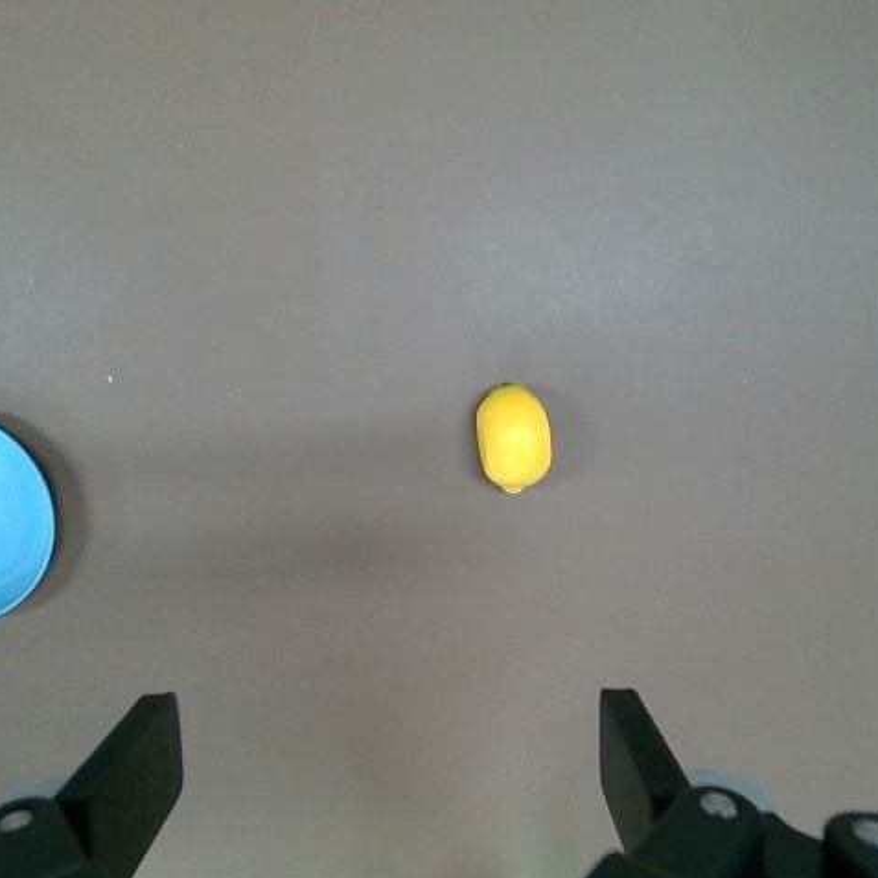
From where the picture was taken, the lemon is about 56.9 centimetres away.
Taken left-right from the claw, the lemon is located 7.5 centimetres right.
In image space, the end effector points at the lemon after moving up.
